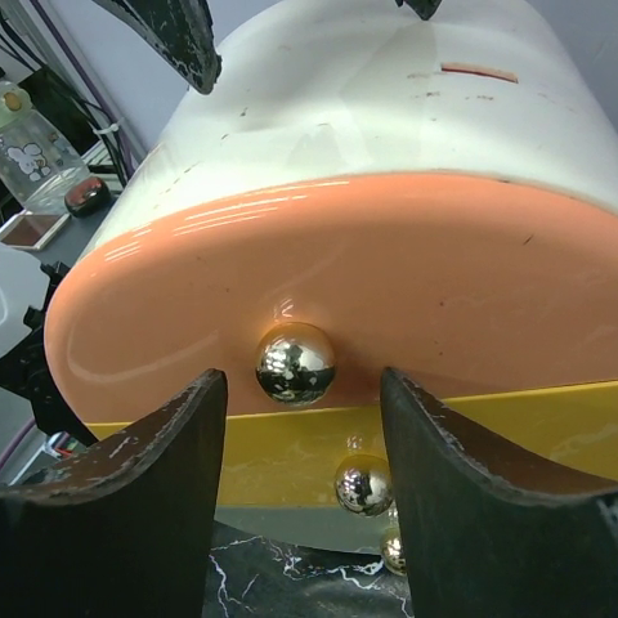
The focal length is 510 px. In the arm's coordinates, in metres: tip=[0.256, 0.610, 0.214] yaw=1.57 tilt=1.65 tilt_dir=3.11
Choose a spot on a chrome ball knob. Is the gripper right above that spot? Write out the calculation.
Chrome ball knob: pixel (295, 354)
Spot straight below the gripper: (301, 380)
Gap right in the picture: about 0.005 m
Gap up in the picture: about -0.010 m, after correcting for the viewing angle (in raw pixels, the point is above the landing spot)
Picture right, in the arm's axes = (cos(yaw), sin(yaw)) = (cos(1.57), sin(1.57)) = (0.001, 1.000)
Picture up, in the arm's axes = (-sin(yaw), cos(yaw)) = (-1.000, 0.001)
Move = gap right * picture right + gap up * picture up = 0.005 * (0.001, 1.000) + (-0.010) * (-1.000, 0.001) = (0.010, 0.005) m
Target = tip + move = (0.256, 0.610) + (0.010, 0.005) = (0.266, 0.615) m
Distance to move = sqrt(0.010^2 + 0.005^2) = 0.011 m
Lined up (within 0.02 m)? 0.011 < 0.02, so yes
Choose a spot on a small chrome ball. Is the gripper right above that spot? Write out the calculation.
Small chrome ball: pixel (363, 492)
Spot straight below the gripper: (301, 380)
Gap right in the picture: about 0.007 m
Gap up in the picture: about -0.016 m
Picture right, in the arm's axes = (cos(yaw), sin(yaw)) = (cos(1.57), sin(1.57)) = (0.001, 1.000)
Picture up, in the arm's axes = (-sin(yaw), cos(yaw)) = (-1.000, 0.001)
Move = gap right * picture right + gap up * picture up = 0.007 * (0.001, 1.000) + (-0.016) * (-1.000, 0.001) = (0.016, 0.007) m
Target = tip + move = (0.256, 0.610) + (0.016, 0.007) = (0.272, 0.617) m
Distance to move = sqrt(0.016^2 + 0.007^2) = 0.017 m
Lined up (within 0.02 m)? 0.017 < 0.02, so yes
